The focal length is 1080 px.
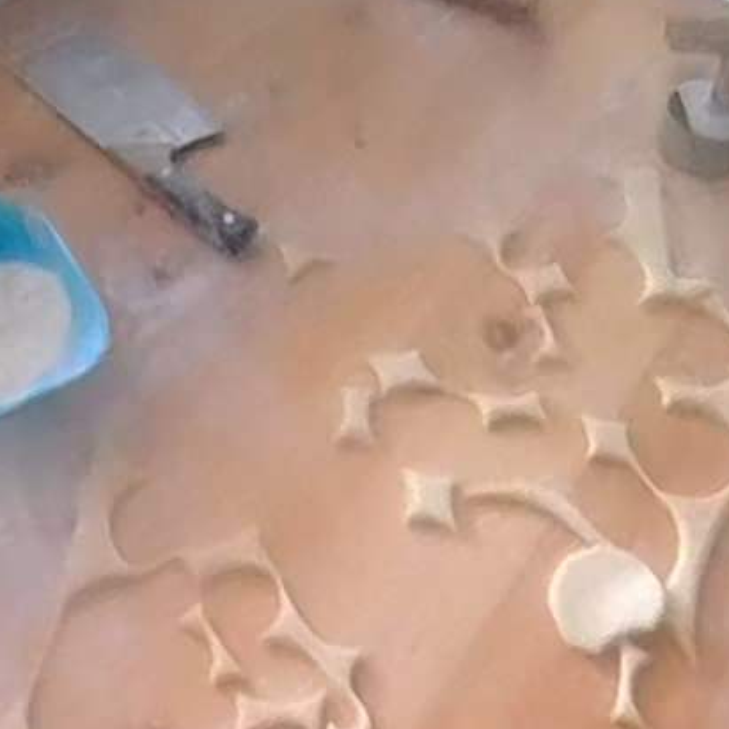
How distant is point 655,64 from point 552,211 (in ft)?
0.724

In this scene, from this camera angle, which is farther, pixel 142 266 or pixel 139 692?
pixel 142 266

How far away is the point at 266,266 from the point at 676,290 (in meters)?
0.284

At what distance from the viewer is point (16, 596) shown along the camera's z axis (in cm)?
57.9

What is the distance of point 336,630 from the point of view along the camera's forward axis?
0.573m

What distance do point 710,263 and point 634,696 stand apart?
1.116 ft

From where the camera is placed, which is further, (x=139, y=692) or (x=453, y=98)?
(x=453, y=98)

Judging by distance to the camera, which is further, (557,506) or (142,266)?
(142,266)

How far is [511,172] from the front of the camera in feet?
2.682

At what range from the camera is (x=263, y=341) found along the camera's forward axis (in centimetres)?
69.5

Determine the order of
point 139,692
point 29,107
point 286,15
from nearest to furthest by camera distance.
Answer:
point 139,692 < point 29,107 < point 286,15

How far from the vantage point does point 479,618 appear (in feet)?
1.906

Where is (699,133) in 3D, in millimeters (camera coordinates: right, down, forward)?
(255, -176, 812)

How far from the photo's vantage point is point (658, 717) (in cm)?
55.1

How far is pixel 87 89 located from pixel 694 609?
59.0cm

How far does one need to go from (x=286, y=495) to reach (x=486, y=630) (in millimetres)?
138

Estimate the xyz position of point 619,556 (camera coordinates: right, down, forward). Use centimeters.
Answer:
(14.5, 10.9, 60.5)

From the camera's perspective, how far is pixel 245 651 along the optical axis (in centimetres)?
56.4

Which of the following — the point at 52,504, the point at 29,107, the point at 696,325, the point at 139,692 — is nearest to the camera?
the point at 139,692

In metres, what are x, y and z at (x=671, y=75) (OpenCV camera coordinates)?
(0.260, -0.245, 0.905)

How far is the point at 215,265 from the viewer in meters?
0.738

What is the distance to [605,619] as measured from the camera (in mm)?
576

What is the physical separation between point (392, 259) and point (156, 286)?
0.161 m
